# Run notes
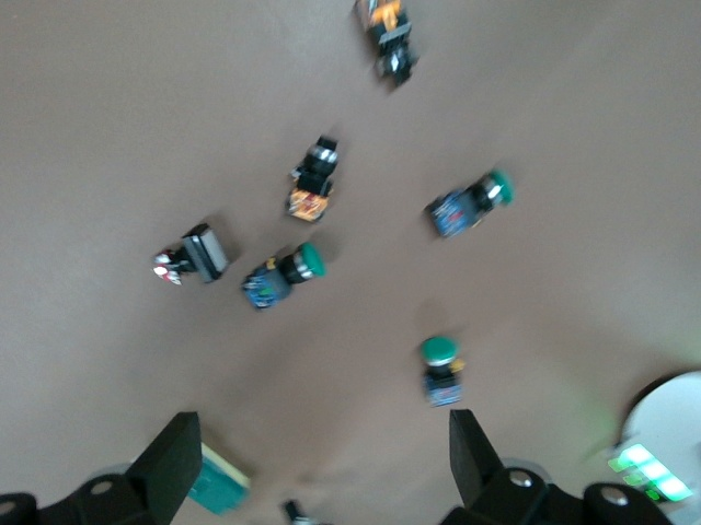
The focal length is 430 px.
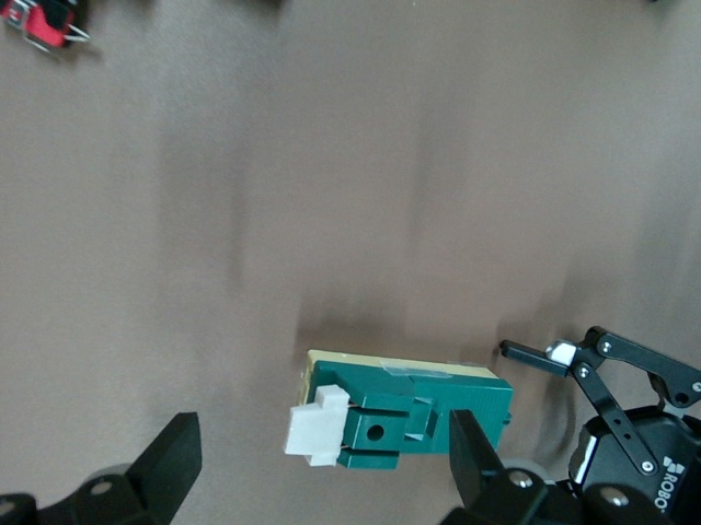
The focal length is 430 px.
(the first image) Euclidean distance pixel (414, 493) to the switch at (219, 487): 26 centimetres
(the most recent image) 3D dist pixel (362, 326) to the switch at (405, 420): 6 centimetres
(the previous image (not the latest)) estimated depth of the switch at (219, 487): 48 centimetres
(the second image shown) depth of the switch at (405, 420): 21 centimetres
